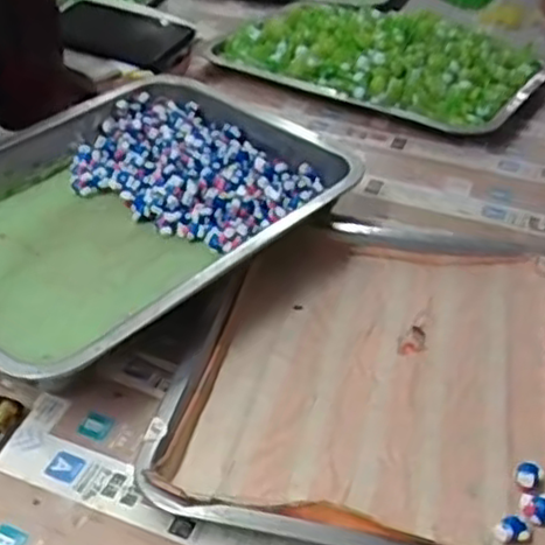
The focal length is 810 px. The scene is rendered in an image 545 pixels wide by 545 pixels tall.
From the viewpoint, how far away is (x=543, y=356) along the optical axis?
21.78 inches

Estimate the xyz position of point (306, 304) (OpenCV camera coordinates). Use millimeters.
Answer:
(25, 24, 610)

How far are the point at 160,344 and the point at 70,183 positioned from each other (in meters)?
0.195

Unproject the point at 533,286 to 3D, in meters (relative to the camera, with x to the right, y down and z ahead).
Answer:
(0.193, 0.011, 0.608)

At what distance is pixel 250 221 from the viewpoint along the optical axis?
0.628 metres

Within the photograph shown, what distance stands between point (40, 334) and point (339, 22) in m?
0.455

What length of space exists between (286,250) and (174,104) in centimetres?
17.8

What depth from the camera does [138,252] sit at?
62.6 centimetres

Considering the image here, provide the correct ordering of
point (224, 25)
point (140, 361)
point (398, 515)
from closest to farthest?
point (398, 515)
point (140, 361)
point (224, 25)

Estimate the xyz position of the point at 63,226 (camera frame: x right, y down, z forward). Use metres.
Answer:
(-0.168, -0.037, 0.645)

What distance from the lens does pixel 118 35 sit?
0.794m

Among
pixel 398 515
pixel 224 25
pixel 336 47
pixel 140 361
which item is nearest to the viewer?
pixel 398 515

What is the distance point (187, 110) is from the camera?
2.330 ft

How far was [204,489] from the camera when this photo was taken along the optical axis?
0.483m

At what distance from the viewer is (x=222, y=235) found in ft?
2.060

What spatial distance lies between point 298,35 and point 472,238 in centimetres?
29.5

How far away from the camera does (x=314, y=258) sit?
642 mm

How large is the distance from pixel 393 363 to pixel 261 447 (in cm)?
12.0

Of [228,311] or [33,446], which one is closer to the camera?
[33,446]

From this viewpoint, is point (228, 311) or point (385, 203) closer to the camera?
point (228, 311)

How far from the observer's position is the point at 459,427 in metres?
0.518

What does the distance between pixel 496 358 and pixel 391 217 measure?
0.510 ft

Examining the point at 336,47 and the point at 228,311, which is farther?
the point at 336,47
